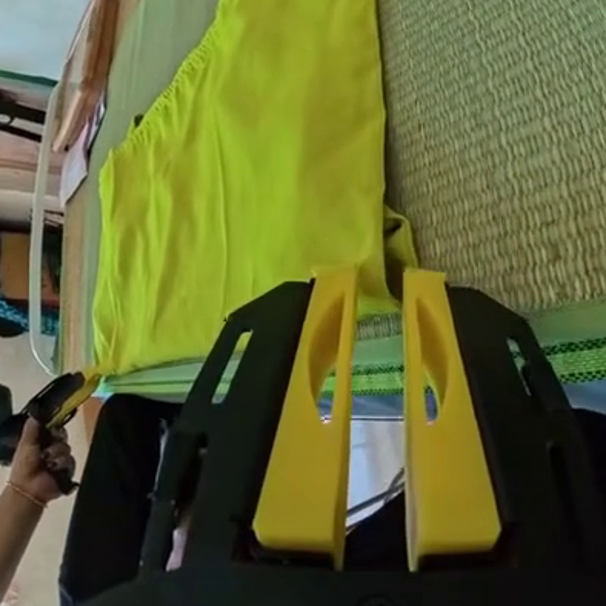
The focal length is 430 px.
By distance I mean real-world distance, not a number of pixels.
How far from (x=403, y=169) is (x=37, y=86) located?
1.620 meters

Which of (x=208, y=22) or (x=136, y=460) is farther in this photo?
(x=136, y=460)

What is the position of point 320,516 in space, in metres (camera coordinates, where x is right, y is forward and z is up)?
(0.002, 0.064, -0.034)

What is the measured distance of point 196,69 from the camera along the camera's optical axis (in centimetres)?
44.6

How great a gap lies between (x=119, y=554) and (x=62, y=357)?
75.0 cm

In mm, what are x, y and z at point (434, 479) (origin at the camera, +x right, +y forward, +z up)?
(21, 66, -30)

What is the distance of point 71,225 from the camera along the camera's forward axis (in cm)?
106.4

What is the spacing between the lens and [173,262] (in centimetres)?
44.7

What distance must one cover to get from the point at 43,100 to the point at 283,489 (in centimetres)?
172.7

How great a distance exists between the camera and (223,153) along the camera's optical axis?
1.193ft

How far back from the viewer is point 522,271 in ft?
0.513

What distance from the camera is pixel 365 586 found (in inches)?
1.92

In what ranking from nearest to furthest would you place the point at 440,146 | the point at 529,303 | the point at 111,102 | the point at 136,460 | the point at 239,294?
the point at 529,303 < the point at 440,146 < the point at 239,294 < the point at 136,460 < the point at 111,102

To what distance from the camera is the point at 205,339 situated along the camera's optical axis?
368mm

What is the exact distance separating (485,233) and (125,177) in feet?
1.898

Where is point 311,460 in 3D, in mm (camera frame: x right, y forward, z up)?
(1, 72, -27)

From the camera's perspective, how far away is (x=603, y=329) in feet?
0.421

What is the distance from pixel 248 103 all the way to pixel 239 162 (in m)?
0.047

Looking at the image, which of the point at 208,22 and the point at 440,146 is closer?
the point at 440,146

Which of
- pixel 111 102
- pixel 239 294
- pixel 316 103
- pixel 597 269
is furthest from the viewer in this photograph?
pixel 111 102

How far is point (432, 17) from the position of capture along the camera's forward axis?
198 millimetres

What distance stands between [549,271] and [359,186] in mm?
114

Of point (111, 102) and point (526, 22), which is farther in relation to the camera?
point (111, 102)
